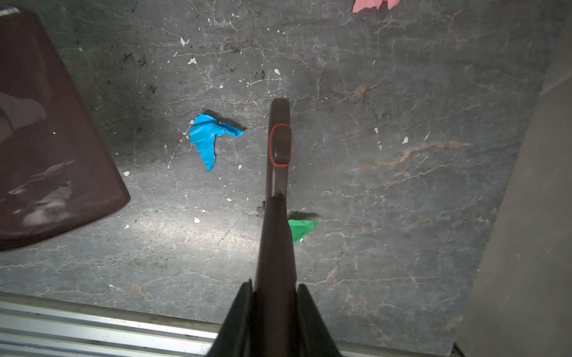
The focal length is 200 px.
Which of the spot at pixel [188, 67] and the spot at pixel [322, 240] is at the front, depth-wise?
The spot at pixel [188, 67].
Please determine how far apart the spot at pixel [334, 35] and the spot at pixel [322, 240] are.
27.1 cm.
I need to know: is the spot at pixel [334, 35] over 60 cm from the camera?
No.
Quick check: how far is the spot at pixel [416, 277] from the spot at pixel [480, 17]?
36.3 cm.
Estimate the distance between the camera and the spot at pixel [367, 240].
30.9 cm.
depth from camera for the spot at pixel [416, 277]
32.2 cm.
